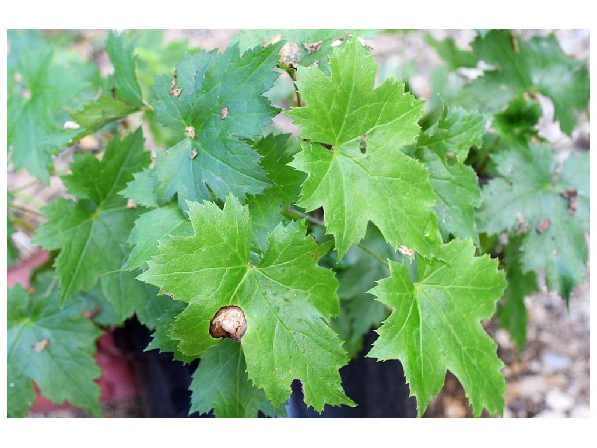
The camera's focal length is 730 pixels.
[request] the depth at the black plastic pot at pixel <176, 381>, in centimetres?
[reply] 44.2 centimetres
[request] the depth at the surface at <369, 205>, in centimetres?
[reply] 31.1 centimetres
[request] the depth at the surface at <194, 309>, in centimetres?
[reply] 29.8 centimetres
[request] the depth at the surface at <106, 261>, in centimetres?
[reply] 37.9 centimetres
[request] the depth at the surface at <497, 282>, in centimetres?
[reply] 33.9 centimetres
